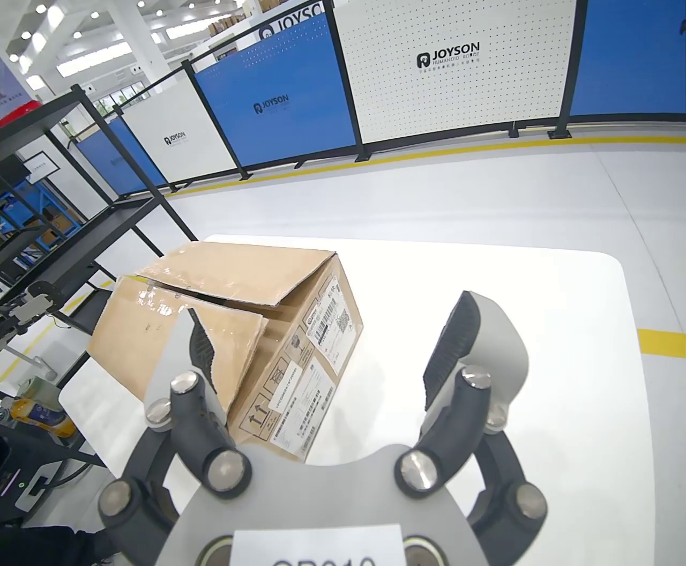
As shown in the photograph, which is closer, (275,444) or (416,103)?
(275,444)

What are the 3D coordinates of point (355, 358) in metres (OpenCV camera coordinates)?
(0.021, 0.114, 0.384)

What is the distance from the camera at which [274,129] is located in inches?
100.82

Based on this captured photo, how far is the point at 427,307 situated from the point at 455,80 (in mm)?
2143

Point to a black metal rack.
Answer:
[91, 232]

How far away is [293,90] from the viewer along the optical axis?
2.209 meters

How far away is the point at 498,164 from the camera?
1727 millimetres

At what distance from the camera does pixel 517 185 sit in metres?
1.537

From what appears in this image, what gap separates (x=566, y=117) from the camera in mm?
1683

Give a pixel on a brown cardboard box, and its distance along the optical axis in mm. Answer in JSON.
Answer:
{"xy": [225, 315], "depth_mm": 263}

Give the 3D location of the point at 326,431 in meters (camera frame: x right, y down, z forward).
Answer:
(-0.018, 0.193, 0.331)

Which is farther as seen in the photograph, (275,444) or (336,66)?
(336,66)

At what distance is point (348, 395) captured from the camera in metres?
0.353

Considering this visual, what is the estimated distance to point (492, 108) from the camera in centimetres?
182.0

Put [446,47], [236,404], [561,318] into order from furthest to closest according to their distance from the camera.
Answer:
[446,47], [561,318], [236,404]

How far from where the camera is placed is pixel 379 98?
2.046 m

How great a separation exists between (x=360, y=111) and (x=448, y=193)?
3.806 feet

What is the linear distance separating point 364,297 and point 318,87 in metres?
2.383

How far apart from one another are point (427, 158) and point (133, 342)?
2249 mm
